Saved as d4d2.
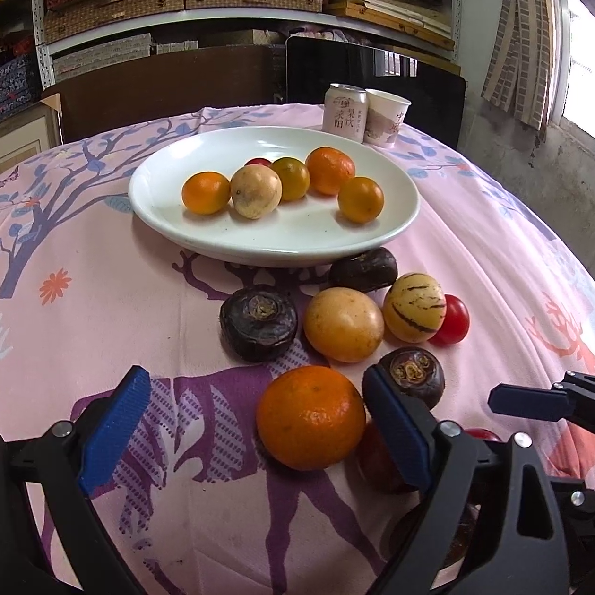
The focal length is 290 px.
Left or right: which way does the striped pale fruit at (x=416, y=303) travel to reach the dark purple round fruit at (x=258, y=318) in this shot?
left
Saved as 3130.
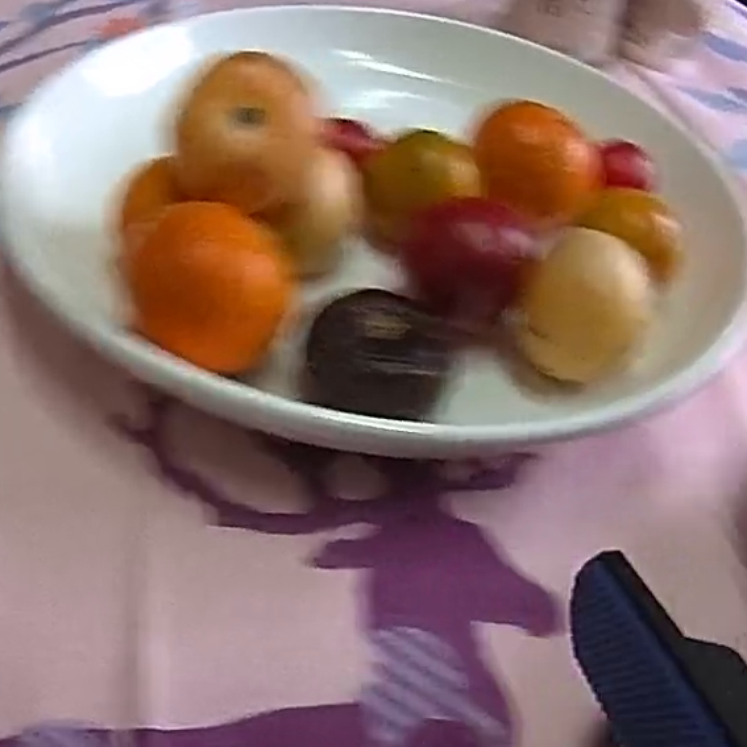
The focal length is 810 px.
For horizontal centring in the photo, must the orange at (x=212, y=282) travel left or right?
right
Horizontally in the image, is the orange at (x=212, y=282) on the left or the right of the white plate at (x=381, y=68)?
left
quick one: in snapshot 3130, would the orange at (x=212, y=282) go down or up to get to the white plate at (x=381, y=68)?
up
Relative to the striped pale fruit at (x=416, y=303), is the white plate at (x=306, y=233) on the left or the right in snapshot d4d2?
left
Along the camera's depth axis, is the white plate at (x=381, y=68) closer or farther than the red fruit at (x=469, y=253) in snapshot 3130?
farther
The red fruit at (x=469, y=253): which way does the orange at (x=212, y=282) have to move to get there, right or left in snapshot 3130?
right
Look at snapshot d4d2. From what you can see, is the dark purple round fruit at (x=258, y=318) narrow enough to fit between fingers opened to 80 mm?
Yes.
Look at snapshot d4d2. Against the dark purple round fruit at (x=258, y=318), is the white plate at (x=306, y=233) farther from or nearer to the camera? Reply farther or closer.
farther
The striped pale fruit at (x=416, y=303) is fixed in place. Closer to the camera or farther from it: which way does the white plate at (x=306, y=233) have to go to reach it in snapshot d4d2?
closer
